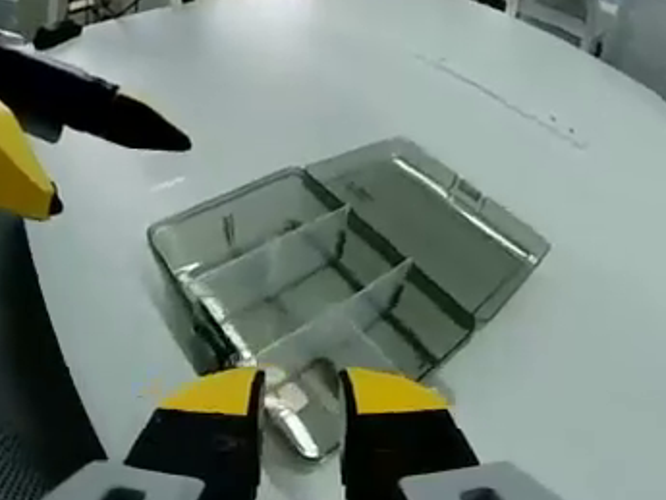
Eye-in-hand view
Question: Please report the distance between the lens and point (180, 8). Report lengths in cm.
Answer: roughly 65.9 cm

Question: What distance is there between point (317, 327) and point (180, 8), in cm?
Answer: roughly 74.7 cm

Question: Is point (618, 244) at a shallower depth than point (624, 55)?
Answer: yes

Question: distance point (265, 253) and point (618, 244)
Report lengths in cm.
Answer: roughly 34.8 cm

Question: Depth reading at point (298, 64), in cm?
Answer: roughly 50.5 cm

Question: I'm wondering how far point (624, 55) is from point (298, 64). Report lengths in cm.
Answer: roughly 103.3 cm

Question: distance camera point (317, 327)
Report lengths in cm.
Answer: roughly 19.7 cm

